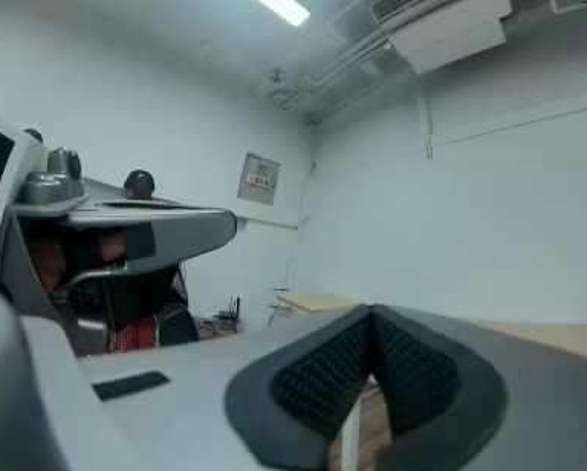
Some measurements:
- Compute the depth of the table at pixel column 555, row 334 in camera coordinates. (in meters) Just the number.
= 0.64
- depth of point column 395, row 282
(in meters) Just the number.
= 1.68
- Say which is more distant from the camera: point column 355, row 292 or point column 278, row 173.
= point column 278, row 173
- quick q: point column 367, row 94 farther from cam than point column 496, row 147? Yes or no?
= Yes
- From the camera's point of view, is point column 204, row 92 more than 1.6 metres away? Yes or no?
= Yes
- Based on this photo, what's the distance between the table at pixel column 555, row 334 and point column 355, row 292, in meters? Just the number.
= 1.54
- How much distance separates the camera from point column 372, row 172, in meters? Just the number.
= 2.00
- How distant is point column 372, row 172 from point column 278, row 173, in meters? Just the number.
= 1.11
